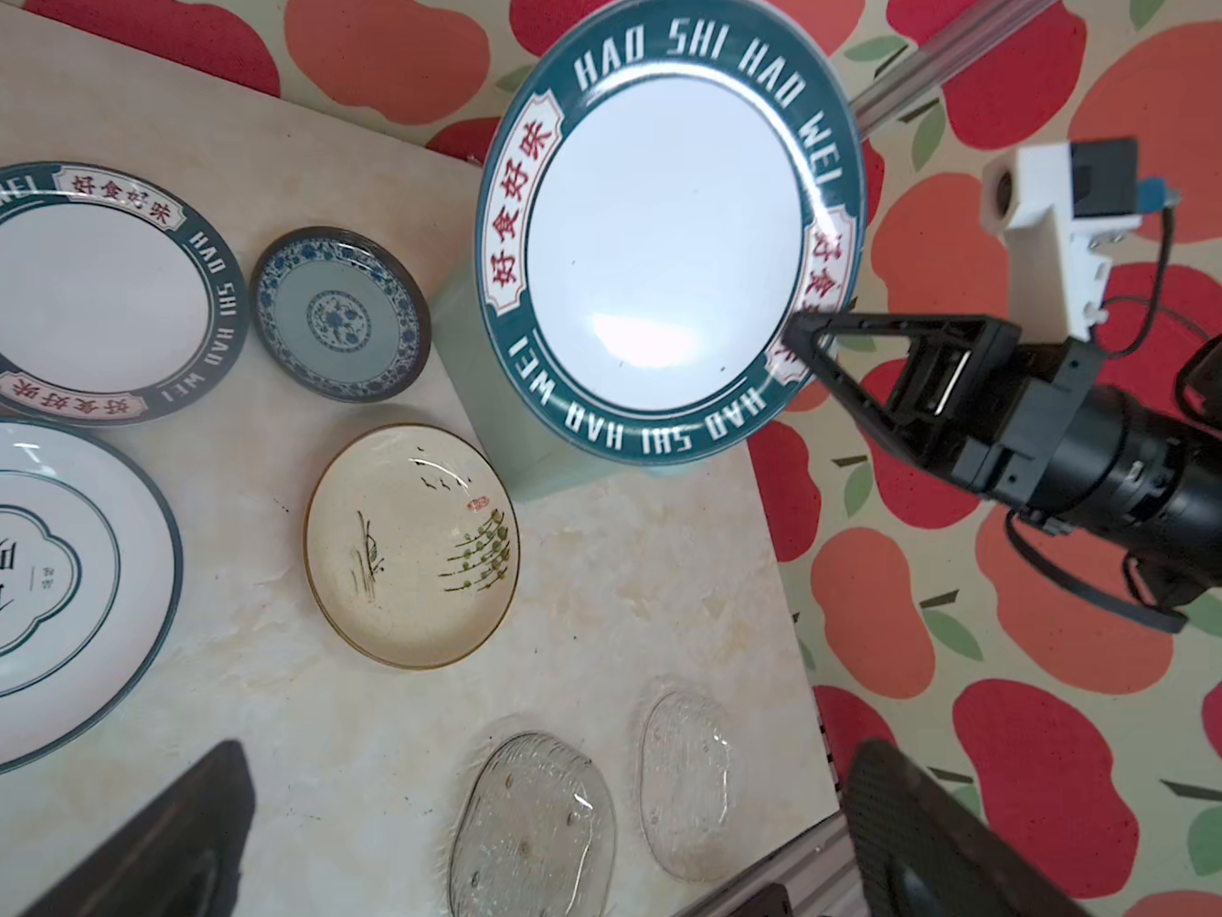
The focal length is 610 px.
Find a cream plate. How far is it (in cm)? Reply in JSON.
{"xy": [410, 526], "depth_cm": 49.6}
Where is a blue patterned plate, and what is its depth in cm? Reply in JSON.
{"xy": [343, 324], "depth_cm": 52.1}
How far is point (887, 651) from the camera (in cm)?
73.6
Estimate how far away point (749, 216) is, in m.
0.277
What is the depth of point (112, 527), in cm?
38.2
